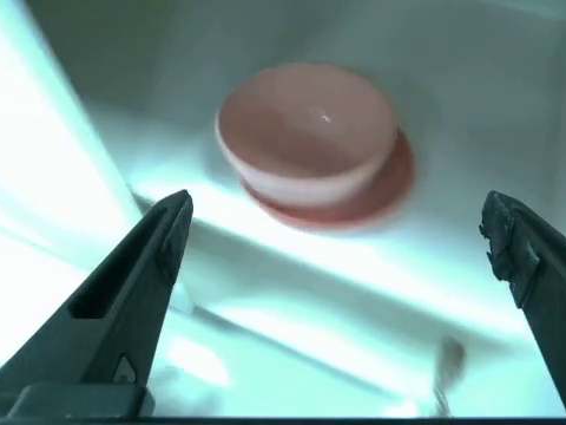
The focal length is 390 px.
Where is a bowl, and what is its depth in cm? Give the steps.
Location: (307, 125)
Edges: (261, 71), (355, 192)
Span in the image = sqrt((355 - 261)**2 + (192 - 71)**2) = 153 px
Actual span ~ 12.9 cm
Distance from the camera = focal length * actual span / span in the image = 390 * 12.9 / 153 = 32.9 cm
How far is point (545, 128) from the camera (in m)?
0.393
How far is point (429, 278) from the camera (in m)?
0.303
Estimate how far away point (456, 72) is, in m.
0.435
